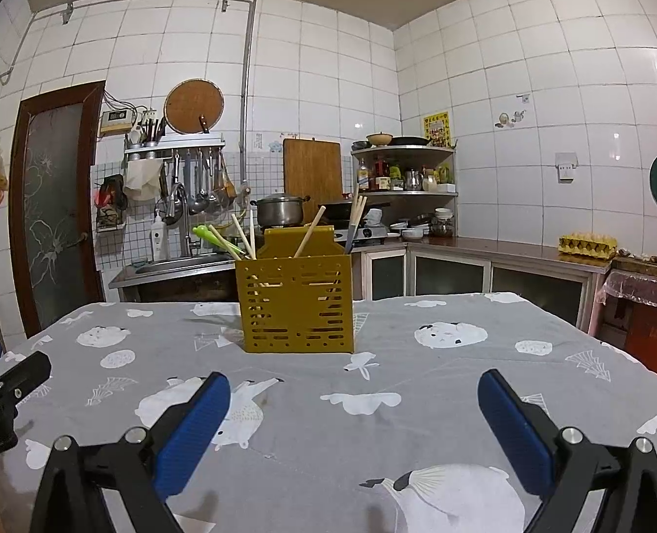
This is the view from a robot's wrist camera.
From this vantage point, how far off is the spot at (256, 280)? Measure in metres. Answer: Approximately 0.386 m.
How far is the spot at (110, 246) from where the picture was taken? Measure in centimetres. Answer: Approximately 138.5 cm.
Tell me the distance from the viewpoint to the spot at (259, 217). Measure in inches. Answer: Approximately 60.3 in.
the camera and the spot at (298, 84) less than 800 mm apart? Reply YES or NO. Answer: NO.
